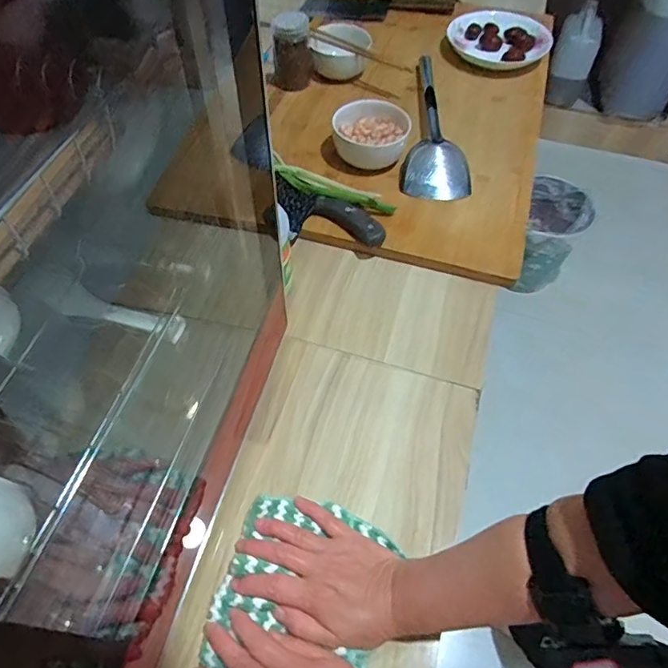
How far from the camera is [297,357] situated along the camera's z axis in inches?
22.08

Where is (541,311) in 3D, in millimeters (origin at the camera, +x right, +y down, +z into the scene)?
(606, -66, 1503)

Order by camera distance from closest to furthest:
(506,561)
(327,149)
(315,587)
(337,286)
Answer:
(506,561) < (315,587) < (337,286) < (327,149)

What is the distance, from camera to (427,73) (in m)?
0.806

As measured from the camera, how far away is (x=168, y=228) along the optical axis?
529 millimetres

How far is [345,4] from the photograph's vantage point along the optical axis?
991 mm

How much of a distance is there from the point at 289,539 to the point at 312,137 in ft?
1.954

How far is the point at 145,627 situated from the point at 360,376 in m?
0.301

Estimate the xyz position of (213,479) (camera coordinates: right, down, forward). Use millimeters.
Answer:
(-117, 140, 492)

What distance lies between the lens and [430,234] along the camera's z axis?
0.641 m

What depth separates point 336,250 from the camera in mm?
651

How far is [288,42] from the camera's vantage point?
77.0cm

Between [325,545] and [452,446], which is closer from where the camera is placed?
[325,545]

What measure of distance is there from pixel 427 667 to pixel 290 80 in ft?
2.636

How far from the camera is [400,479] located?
51.1 centimetres

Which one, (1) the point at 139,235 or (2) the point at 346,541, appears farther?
(1) the point at 139,235

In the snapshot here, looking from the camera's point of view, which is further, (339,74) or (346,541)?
(339,74)

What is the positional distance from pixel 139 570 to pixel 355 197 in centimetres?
47.4

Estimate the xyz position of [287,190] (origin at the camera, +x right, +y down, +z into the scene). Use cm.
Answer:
(-6.1, -19.1, 66.7)

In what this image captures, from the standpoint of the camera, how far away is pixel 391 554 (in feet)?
1.437

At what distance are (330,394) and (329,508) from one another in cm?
12.3

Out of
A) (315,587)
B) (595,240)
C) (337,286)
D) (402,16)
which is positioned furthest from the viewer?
(595,240)

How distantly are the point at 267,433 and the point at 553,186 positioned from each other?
3.829 ft
